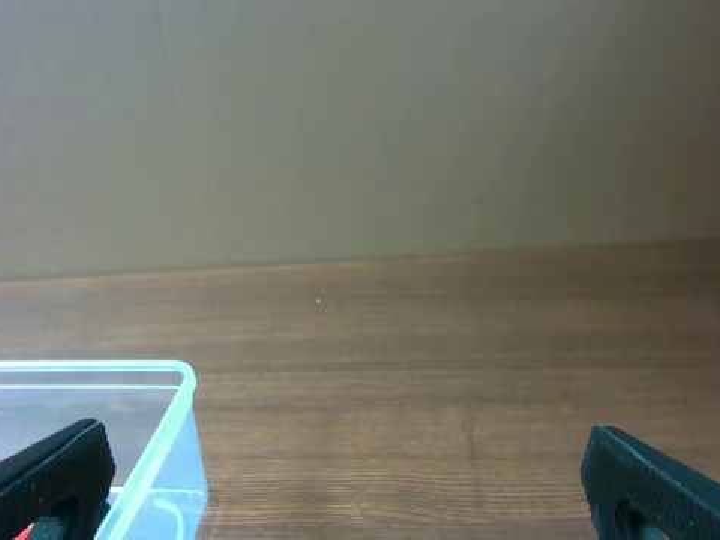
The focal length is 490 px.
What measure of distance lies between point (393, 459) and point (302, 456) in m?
0.064

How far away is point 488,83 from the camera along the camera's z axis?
21.33 inches

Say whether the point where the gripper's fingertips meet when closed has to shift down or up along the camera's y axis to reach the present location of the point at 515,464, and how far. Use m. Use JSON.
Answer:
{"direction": "down", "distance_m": 0.094}

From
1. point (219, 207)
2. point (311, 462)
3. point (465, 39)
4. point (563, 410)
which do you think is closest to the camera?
point (311, 462)

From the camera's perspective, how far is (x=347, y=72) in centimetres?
53.6

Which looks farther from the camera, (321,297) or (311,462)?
(321,297)

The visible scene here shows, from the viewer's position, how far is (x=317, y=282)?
1.905 feet

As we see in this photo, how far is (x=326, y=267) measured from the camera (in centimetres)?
61.9

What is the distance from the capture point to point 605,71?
1.760 feet

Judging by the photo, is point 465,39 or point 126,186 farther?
point 126,186

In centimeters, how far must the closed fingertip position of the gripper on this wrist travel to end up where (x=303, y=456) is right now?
26.5

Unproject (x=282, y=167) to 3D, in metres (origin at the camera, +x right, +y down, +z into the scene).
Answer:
(-0.093, -0.123, 0.582)

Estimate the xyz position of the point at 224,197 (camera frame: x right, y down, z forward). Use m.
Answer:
(-0.168, -0.090, 0.599)

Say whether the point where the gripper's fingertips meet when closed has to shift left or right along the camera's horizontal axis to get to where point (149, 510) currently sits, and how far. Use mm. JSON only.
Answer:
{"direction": "left", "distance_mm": 91}

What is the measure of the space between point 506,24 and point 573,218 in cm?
24.4

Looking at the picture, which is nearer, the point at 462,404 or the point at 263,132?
the point at 462,404

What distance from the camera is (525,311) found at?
1.625 feet

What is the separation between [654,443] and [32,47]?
694 mm

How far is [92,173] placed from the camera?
0.584 m

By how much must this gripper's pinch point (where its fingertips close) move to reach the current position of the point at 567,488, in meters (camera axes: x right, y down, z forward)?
(0.132, 0.101, 0.209)

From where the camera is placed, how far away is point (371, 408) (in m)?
0.380

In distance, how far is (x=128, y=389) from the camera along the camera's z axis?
285 mm

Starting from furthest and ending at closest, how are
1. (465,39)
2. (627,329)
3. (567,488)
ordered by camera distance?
(465,39) → (627,329) → (567,488)

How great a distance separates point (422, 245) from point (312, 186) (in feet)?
0.517

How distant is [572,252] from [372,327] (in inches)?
11.59

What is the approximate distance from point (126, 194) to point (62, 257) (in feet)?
0.448

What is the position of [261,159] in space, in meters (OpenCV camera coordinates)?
(-0.118, -0.132, 0.578)
